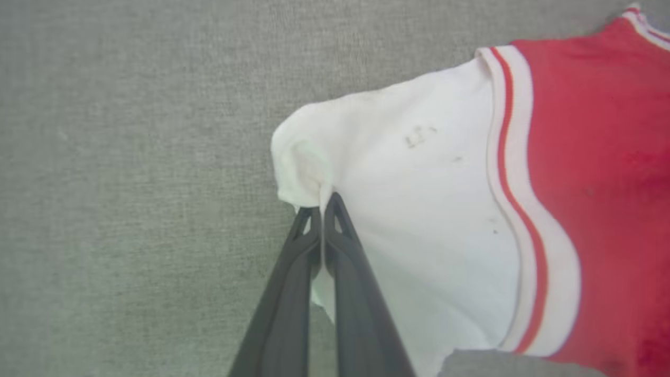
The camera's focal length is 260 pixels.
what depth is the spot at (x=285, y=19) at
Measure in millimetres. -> 120 mm
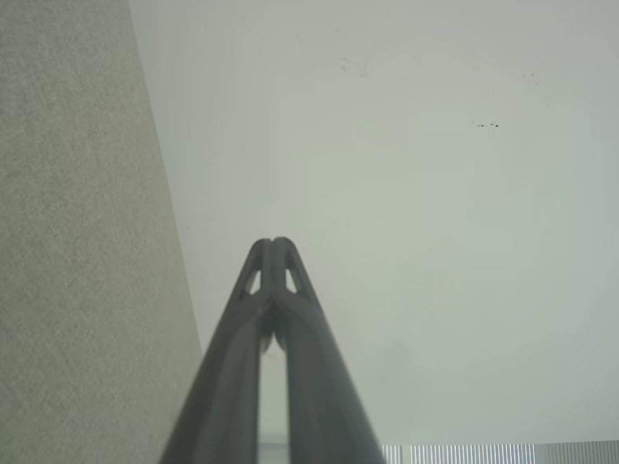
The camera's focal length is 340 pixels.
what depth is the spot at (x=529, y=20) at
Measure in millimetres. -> 504 mm
